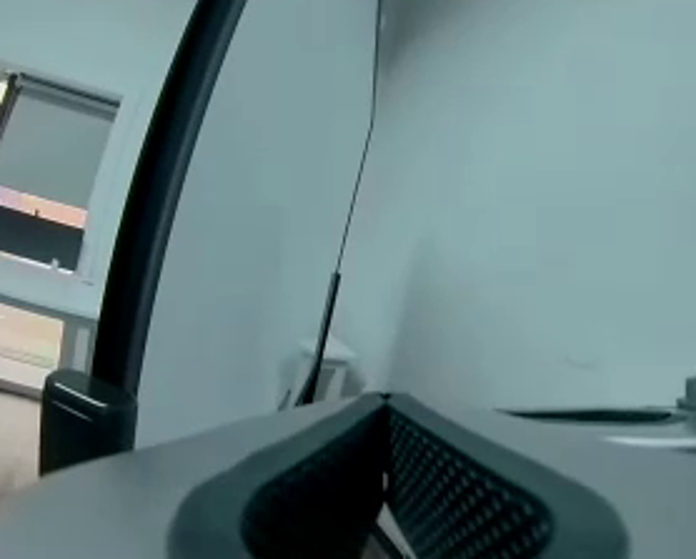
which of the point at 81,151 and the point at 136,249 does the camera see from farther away Looks like the point at 81,151.
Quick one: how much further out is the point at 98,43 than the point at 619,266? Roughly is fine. The point at 98,43 sits 0.8 meters further back.
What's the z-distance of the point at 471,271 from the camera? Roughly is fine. 1.4 meters.
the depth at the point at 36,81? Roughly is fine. Depth: 1.7 meters.
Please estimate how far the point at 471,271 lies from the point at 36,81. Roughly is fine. ~2.5 meters
